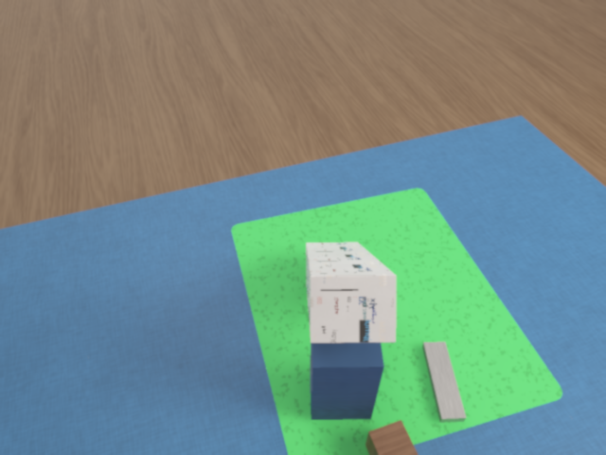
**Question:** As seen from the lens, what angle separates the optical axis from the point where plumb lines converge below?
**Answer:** 44 degrees.

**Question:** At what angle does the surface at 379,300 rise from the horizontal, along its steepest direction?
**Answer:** 48 degrees.

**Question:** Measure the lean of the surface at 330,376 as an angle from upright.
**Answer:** 0 degrees.

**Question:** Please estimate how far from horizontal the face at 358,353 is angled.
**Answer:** 0 degrees.

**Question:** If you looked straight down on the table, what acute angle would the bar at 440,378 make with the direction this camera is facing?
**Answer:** 2 degrees.

